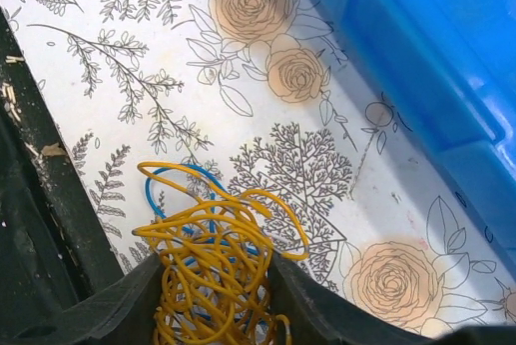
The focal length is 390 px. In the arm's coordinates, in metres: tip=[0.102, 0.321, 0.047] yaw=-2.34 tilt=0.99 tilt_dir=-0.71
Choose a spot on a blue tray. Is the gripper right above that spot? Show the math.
Blue tray: at (444, 35)
Spot straight below the gripper: (218, 259)
Offset right in the picture ≈ 0.076 m
Offset up in the picture ≈ 0.072 m
Picture right, in the arm's axes = (cos(yaw), sin(yaw)) = (cos(-2.34), sin(-2.34)) = (-0.696, -0.718)
Picture up, in the arm's axes = (-sin(yaw), cos(yaw)) = (0.718, -0.696)
Move = offset right × picture right + offset up × picture up = 0.076 × (-0.696, -0.718) + 0.072 × (0.718, -0.696) = (-0.001, -0.105) m
Target = tip + move = (0.102, 0.321) + (-0.001, -0.105) = (0.101, 0.216) m
Length of the move = √((-0.001)² + (-0.105)²) = 0.105 m
Lined up (within 0.02 m)? 0.105 ≥ 0.02, so no
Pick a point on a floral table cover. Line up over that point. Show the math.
Floral table cover: at (212, 65)
Spot straight below the gripper: (218, 259)
Offset right in the picture ≈ -0.006 m
Offset up in the picture ≈ 0.093 m
Picture right, in the arm's axes = (cos(yaw), sin(yaw)) = (cos(-2.34), sin(-2.34)) = (-0.696, -0.718)
Picture up, in the arm's axes = (-sin(yaw), cos(yaw)) = (0.718, -0.696)
Move = offset right × picture right + offset up × picture up = -0.006 × (-0.696, -0.718) + 0.093 × (0.718, -0.696) = (0.071, -0.060) m
Target = tip + move = (0.102, 0.321) + (0.071, -0.060) = (0.173, 0.261) m
Length of the move = √(0.071² + (-0.060)²) = 0.093 m
Lined up to begin with (within 0.02 m)? 0.093 ≥ 0.02, so no
